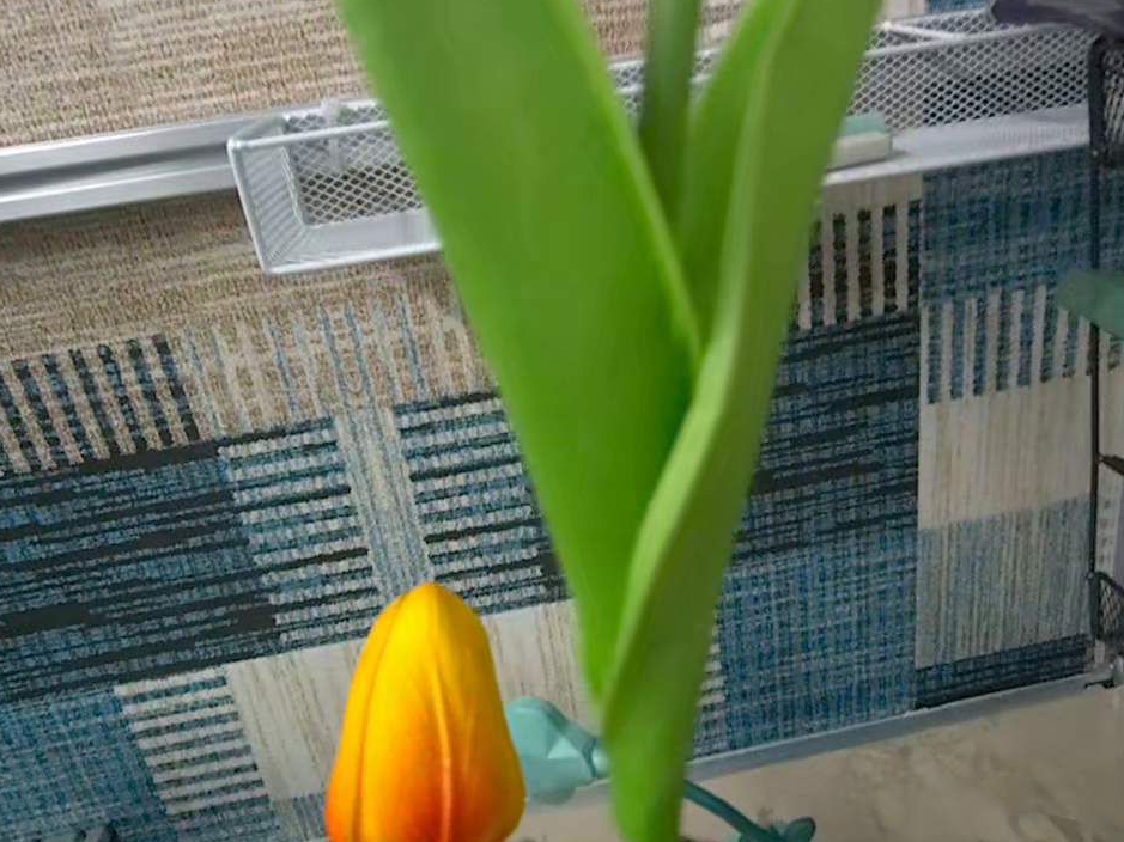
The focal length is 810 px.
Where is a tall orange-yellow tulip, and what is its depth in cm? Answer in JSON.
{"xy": [429, 793], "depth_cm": 12.8}
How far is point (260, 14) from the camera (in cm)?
39.2
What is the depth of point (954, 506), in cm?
54.7
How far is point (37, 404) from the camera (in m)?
0.450
